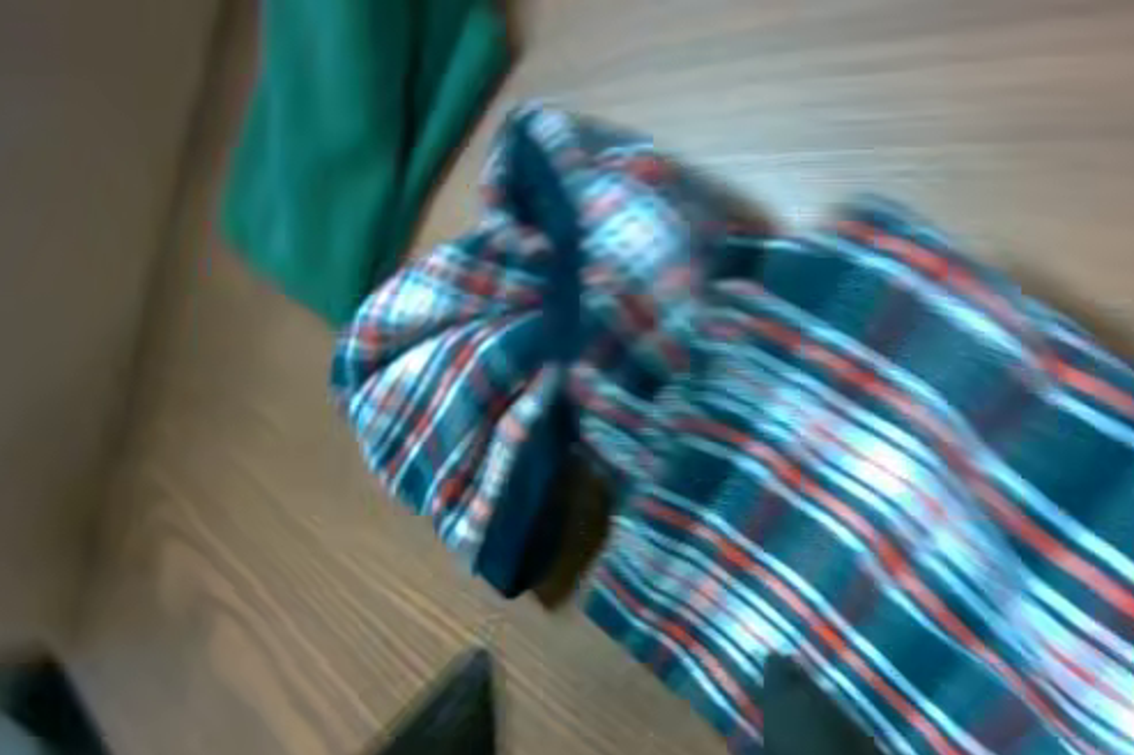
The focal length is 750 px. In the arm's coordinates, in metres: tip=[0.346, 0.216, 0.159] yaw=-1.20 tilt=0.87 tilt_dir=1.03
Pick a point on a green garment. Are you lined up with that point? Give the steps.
Green garment: at (385, 67)
Spot straight below the gripper: (967, 628)
Gap right in the image ≈ -0.273 m
Gap up in the image ≈ 0.293 m
Image right, in the arm's axes = (cos(yaw), sin(yaw)) = (cos(-1.20), sin(-1.20)) = (0.362, -0.932)
Image up, in the arm's axes = (-sin(yaw), cos(yaw)) = (0.932, 0.362)
Move = gap right * image right + gap up * image up = -0.273 * (0.362, -0.932) + 0.293 * (0.932, 0.362) = (0.174, 0.361) m
Goal = tip + move = (0.346, 0.216) + (0.174, 0.361) = (0.520, 0.577) m
Distance to move = sqrt(0.174^2 + 0.361^2) = 0.401 m
Lined up (within 0.02 m)? 0.401 >= 0.02, so no
